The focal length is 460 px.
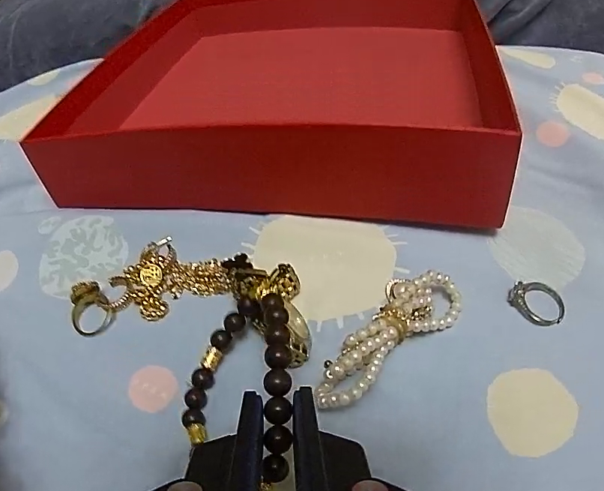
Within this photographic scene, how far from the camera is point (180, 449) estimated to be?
140 mm

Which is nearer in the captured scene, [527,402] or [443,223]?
[527,402]

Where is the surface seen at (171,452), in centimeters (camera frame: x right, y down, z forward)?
(-4.4, 6.9, 14.0)

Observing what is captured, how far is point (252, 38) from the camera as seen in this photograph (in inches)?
14.07

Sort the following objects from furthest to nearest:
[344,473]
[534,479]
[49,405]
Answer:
[49,405] → [534,479] → [344,473]

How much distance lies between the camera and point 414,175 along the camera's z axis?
0.176 m

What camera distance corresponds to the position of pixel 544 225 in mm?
193

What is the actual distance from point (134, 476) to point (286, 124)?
0.457 ft

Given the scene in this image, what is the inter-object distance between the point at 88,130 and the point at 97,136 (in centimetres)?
6.8

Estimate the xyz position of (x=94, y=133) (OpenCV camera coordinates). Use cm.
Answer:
(-9.5, -5.3, 19.5)

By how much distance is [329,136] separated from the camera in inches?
6.79

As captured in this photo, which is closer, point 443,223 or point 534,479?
point 534,479

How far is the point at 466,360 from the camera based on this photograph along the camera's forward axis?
0.502 ft

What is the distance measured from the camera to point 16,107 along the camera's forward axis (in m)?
0.354

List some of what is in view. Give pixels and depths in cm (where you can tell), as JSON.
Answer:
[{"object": "silver ring", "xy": [536, 303]}, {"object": "gold ring", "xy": [93, 315]}, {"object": "dark bead bracelet", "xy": [276, 352]}, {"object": "open red box", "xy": [276, 165], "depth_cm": 18.9}, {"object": "pearl bracelet", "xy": [369, 338]}]

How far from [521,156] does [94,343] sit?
0.753ft

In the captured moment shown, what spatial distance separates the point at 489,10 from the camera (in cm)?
65.2

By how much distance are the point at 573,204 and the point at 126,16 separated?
32.38 inches
